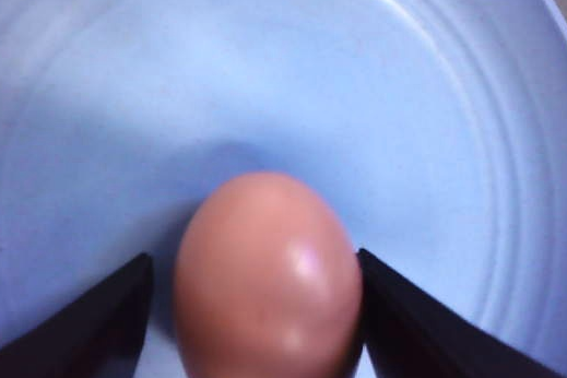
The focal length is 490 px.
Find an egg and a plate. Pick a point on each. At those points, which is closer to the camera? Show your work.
Egg: pixel (270, 282), depth: about 9.7 cm
Plate: pixel (119, 47), depth: about 13.1 cm
Compare the depths: 9.7 < 13.1
Closer: egg
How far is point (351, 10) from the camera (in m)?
0.154
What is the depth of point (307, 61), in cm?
14.9
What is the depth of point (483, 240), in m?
0.160
